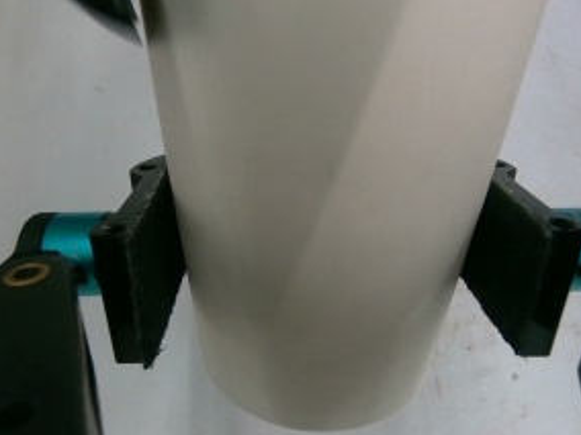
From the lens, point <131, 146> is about 17.3cm away.
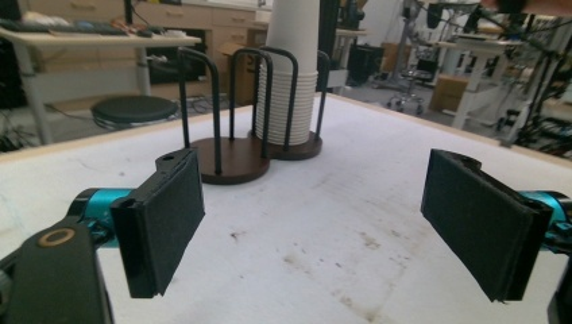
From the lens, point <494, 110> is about 303.0cm away.
